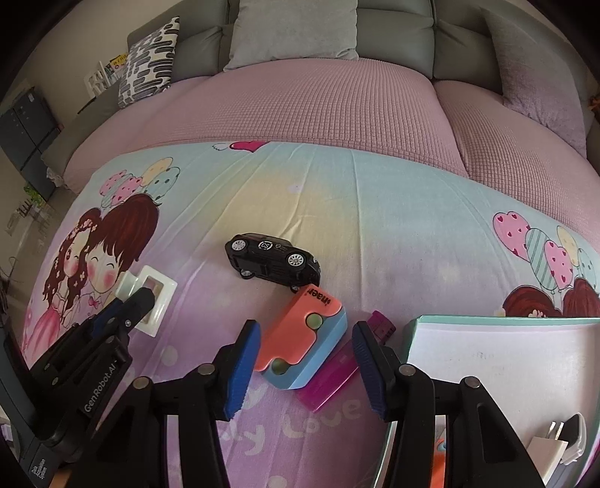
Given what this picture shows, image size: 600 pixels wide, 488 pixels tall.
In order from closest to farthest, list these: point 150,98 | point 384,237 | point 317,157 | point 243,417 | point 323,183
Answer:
point 243,417, point 384,237, point 323,183, point 317,157, point 150,98

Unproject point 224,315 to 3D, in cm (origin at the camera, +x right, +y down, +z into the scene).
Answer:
(-6.2, 3.8, 16.9)

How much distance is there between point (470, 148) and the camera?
270 mm

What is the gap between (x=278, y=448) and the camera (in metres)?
0.12

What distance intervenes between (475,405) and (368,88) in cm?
46.1

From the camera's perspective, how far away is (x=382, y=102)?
11.52 inches

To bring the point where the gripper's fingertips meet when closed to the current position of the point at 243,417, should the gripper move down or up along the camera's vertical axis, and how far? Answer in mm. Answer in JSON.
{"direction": "down", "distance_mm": 71}

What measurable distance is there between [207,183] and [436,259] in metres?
0.24

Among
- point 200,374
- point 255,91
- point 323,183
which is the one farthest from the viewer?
point 255,91

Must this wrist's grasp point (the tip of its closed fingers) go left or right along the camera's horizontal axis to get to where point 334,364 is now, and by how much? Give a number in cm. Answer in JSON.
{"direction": "right", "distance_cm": 1.9}

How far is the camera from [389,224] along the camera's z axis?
0.602 ft

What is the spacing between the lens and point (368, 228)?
0.18 meters

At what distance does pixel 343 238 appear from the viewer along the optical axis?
183 millimetres

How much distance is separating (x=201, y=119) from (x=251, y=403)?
0.45m

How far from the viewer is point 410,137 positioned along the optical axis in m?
0.26

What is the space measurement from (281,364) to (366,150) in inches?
10.44

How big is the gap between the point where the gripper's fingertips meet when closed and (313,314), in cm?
1.8

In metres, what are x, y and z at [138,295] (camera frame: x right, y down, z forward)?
(-0.121, 0.022, 0.135)

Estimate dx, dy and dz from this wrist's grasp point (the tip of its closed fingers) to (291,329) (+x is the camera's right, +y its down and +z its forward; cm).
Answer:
(-0.9, 0.4, 1.3)

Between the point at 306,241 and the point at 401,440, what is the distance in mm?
159

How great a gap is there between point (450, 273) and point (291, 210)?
0.15 meters

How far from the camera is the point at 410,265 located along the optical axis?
16.6 cm

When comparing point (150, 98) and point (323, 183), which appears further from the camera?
point (150, 98)

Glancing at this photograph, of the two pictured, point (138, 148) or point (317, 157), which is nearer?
point (317, 157)

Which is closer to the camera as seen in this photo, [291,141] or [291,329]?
[291,329]

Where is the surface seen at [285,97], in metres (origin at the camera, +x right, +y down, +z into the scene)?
(-0.032, -0.288, 0.320)

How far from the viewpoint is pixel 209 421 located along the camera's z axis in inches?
2.00
